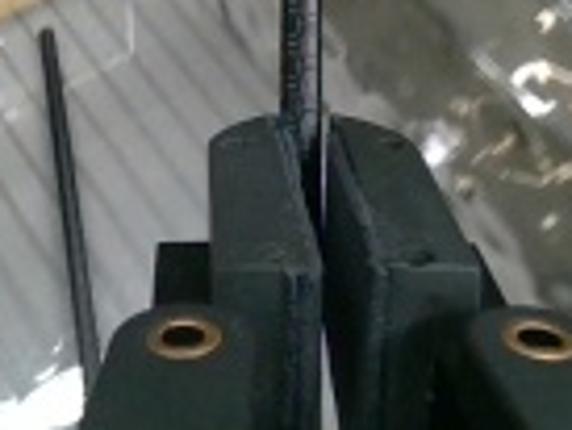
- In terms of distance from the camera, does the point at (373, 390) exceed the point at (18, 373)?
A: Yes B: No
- B
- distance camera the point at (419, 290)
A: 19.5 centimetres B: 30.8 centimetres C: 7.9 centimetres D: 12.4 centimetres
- C
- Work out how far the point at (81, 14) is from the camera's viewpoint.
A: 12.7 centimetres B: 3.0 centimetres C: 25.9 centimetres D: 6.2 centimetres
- C
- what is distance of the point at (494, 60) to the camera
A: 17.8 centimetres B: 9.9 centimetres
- A
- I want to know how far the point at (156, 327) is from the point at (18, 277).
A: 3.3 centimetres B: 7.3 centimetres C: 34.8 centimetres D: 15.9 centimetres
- D
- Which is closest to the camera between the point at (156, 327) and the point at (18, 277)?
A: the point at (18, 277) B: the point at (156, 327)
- B
